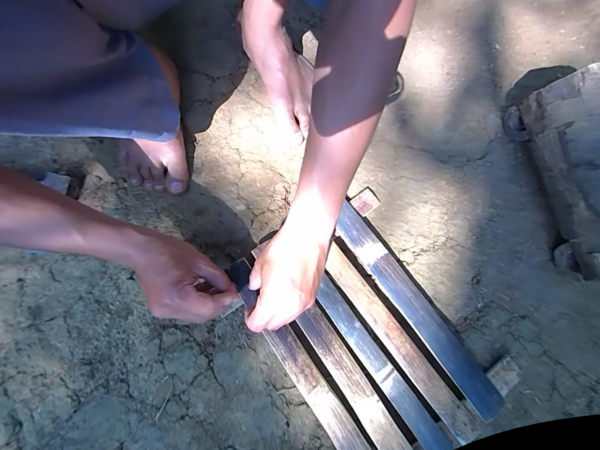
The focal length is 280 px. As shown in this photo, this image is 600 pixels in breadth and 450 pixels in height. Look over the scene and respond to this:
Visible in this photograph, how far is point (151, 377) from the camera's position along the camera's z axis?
39.6 cm

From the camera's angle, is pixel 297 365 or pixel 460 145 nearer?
pixel 297 365

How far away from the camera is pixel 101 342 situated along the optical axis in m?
0.403

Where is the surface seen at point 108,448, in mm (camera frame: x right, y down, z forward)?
(-252, 294, 370)

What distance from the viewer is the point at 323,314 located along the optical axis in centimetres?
38.4

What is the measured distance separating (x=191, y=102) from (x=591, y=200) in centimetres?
60.6

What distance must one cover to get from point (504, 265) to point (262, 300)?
0.378 metres

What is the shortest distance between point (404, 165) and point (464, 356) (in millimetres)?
288

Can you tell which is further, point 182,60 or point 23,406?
point 182,60

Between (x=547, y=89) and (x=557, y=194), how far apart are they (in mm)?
154

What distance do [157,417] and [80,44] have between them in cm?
43.9

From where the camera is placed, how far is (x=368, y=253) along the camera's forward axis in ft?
1.307

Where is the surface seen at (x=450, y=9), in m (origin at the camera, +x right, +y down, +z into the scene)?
(0.293, -0.420, 0.547)

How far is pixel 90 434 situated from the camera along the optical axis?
0.371m

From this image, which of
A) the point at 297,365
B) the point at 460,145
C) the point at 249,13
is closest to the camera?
the point at 297,365

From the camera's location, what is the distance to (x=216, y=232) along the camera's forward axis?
1.434ft

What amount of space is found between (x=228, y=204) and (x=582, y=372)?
0.569 meters

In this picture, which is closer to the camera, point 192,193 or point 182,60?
point 192,193

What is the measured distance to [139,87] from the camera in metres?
0.329

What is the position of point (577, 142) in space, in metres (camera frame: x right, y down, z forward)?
(0.377, -0.112, 0.382)

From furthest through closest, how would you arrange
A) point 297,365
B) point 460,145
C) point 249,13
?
point 460,145 → point 249,13 → point 297,365

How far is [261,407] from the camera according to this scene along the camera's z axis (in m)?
0.378

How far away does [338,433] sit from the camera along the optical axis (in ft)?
1.134
